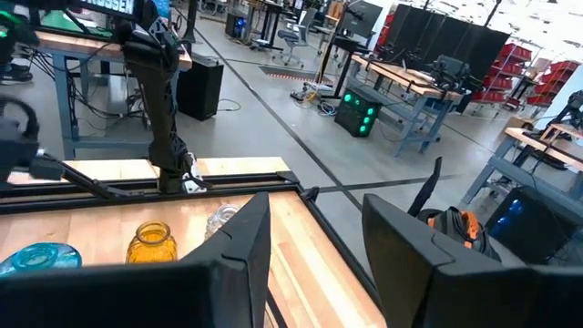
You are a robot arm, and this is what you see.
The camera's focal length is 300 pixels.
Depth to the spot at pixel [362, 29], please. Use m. The depth is 3.526 meters.
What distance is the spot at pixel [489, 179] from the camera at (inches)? About 115.8 inches.
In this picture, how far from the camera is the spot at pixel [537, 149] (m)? Approximately 2.410 meters.
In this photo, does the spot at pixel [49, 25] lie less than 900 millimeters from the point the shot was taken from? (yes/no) No
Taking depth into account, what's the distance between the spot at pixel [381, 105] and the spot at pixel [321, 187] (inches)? roughly 58.2 inches
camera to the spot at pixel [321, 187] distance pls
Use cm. Approximately 248.6 centimeters.
